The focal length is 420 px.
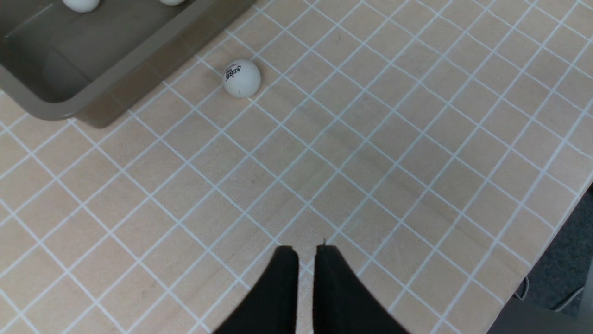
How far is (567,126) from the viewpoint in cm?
46.2

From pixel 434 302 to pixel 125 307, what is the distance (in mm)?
270

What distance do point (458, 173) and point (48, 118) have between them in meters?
0.376

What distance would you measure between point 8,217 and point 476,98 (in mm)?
486

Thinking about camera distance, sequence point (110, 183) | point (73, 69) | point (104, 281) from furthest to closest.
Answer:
point (73, 69) > point (110, 183) > point (104, 281)

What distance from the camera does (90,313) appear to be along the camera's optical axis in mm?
354

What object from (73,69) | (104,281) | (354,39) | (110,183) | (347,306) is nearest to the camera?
(347,306)

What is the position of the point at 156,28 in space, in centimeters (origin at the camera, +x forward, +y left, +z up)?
(47.3, 16.0, 16.1)

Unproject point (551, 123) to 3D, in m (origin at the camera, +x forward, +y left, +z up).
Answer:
(0.462, -0.277, 0.053)

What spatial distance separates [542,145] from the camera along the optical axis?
451 mm

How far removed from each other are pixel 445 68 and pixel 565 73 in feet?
0.469

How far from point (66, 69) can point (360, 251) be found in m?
0.357

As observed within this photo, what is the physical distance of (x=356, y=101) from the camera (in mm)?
457

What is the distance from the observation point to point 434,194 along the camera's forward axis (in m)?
0.421

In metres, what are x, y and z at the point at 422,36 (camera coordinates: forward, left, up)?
(0.499, -0.147, 0.161)

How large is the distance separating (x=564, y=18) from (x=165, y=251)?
1.781 ft

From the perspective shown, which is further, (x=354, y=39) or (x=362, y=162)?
(x=354, y=39)

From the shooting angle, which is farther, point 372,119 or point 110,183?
point 372,119

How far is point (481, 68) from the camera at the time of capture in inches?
19.12

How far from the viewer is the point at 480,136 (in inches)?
17.72

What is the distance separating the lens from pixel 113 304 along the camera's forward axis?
14.11 inches

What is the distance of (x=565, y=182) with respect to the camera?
0.435 meters

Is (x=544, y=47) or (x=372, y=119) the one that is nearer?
(x=372, y=119)
